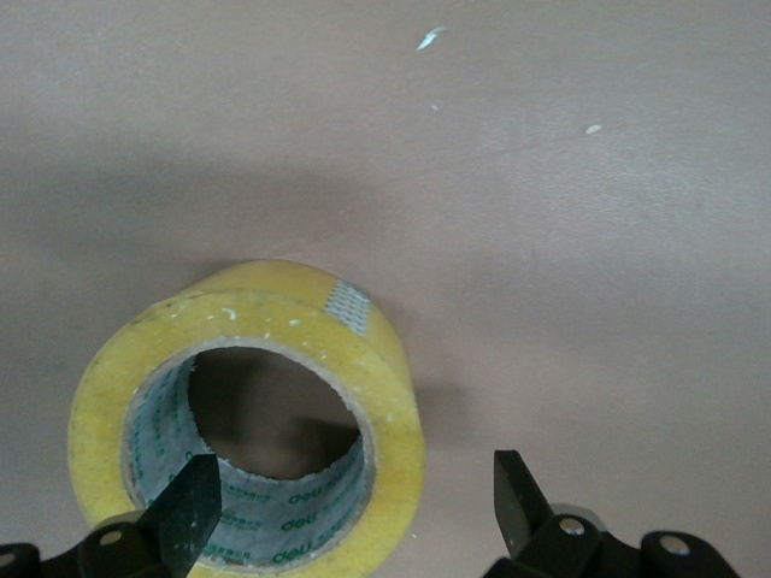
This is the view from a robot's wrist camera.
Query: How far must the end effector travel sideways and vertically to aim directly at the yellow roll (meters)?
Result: 0.009 metres to the left and 0.019 metres down
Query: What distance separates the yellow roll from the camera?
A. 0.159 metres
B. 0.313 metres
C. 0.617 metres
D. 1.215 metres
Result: A. 0.159 metres
